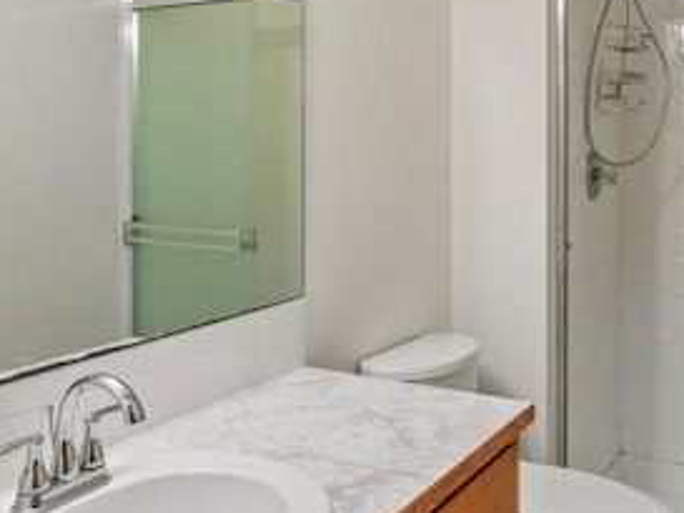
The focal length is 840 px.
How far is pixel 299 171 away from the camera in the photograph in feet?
6.34

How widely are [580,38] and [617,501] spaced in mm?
1459

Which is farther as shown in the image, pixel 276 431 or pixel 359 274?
pixel 359 274

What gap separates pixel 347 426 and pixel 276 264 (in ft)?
1.57

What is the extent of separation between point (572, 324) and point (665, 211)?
0.76 metres

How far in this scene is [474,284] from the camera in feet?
8.61

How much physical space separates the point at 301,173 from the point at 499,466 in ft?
2.61

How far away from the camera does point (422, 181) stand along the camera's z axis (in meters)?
2.46

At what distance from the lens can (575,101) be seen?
2677 millimetres

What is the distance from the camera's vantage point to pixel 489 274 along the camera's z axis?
2593 mm

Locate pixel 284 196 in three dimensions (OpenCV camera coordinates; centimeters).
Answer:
(-13, -14, 190)

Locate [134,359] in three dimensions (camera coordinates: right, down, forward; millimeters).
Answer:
(-360, 173, 1527)

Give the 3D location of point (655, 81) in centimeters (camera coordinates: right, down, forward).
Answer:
(120, -67, 311)

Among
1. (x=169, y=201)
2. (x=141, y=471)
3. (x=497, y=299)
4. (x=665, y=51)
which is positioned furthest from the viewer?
(x=665, y=51)

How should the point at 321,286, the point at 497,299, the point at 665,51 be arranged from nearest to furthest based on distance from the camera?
the point at 321,286
the point at 497,299
the point at 665,51

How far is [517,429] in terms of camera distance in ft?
5.06

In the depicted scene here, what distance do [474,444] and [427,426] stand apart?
11cm

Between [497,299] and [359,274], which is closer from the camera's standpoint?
[359,274]

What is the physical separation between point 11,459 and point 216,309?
1.60 feet

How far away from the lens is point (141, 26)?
4.97 ft

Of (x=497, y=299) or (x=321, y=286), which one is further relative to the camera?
(x=497, y=299)

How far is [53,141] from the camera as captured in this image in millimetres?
1389

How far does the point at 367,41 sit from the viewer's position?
2.16m
